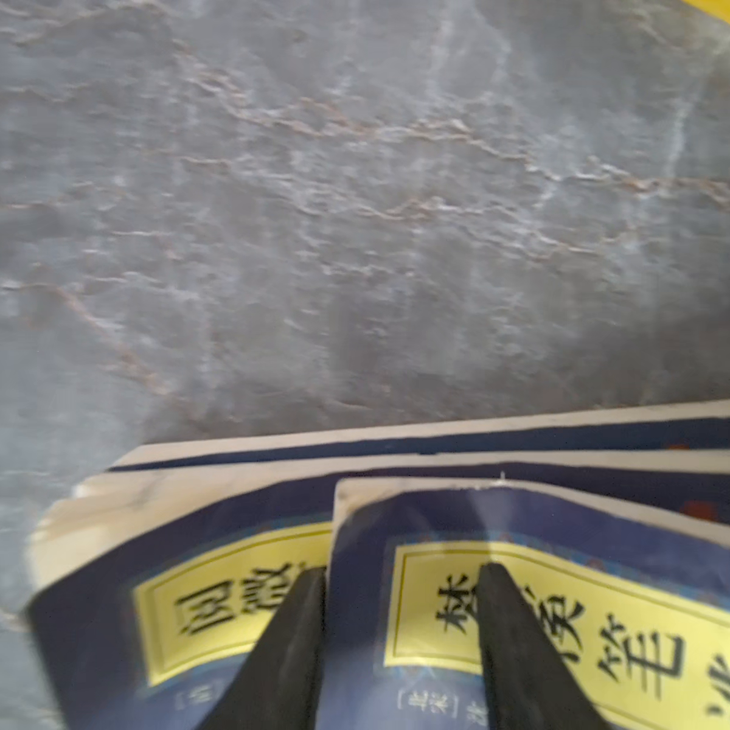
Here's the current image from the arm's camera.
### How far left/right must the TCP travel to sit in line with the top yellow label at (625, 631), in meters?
0.05 m to the right

